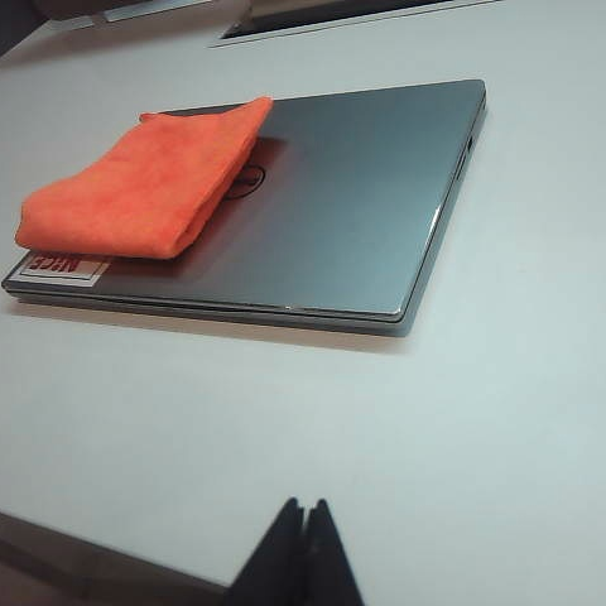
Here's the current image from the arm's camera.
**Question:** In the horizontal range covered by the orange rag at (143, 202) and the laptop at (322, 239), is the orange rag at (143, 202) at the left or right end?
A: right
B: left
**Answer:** B

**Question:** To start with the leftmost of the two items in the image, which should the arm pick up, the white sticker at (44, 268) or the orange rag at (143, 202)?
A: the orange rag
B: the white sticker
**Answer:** B

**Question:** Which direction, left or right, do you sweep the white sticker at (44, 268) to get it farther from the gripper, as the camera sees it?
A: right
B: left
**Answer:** B

